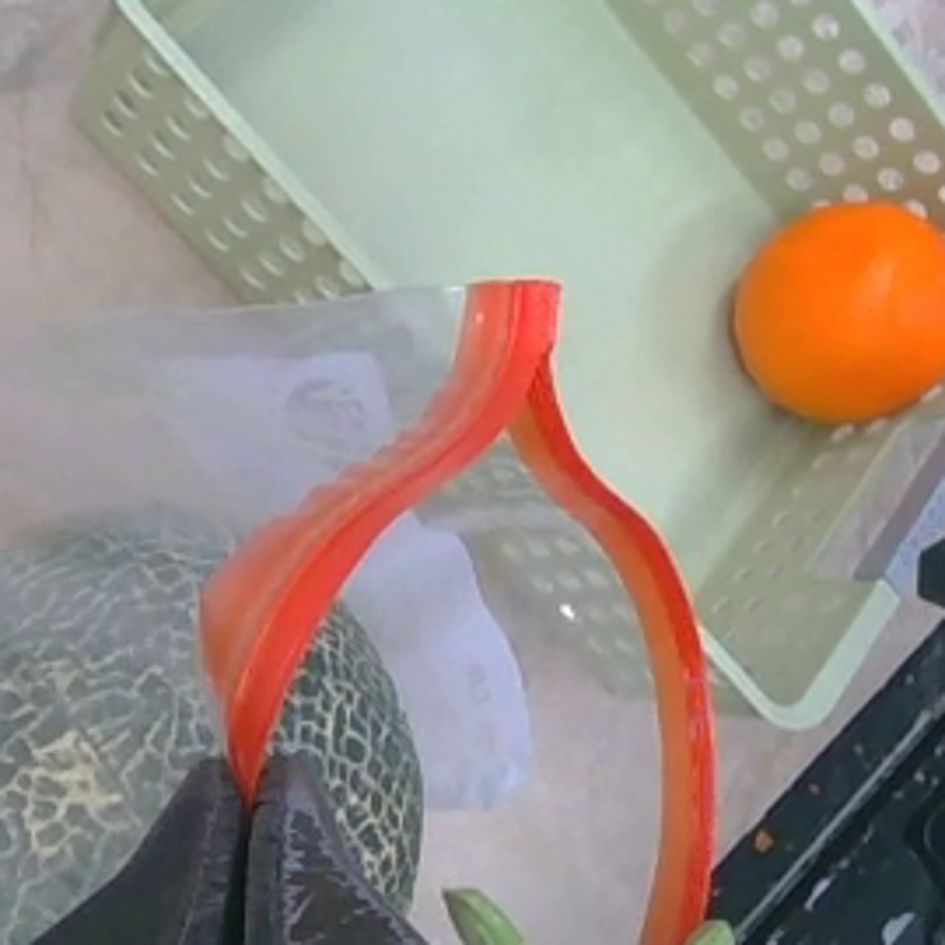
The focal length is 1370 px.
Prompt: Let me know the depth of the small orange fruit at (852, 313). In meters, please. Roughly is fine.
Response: 0.45

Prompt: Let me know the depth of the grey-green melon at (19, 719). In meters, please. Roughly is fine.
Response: 0.22

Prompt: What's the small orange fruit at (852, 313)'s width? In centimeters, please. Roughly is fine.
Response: 8

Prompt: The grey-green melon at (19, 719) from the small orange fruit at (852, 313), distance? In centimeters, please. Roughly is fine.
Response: 34

